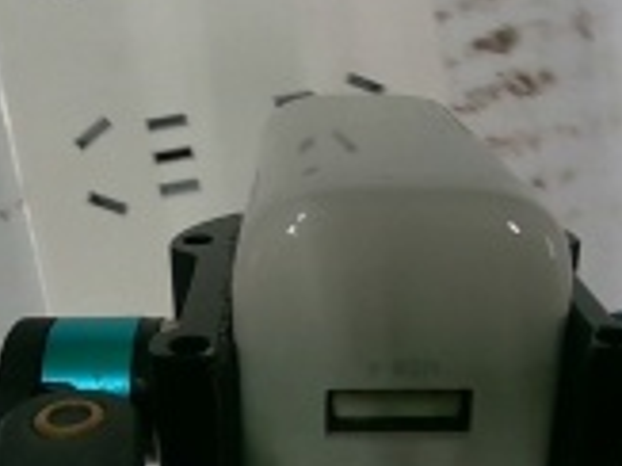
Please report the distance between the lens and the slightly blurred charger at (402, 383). 8.3 centimetres
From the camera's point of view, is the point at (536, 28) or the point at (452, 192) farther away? The point at (536, 28)
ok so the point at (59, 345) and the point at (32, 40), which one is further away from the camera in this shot The point at (32, 40)
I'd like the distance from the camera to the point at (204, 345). 8.2 centimetres
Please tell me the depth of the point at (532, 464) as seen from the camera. 8.7 centimetres
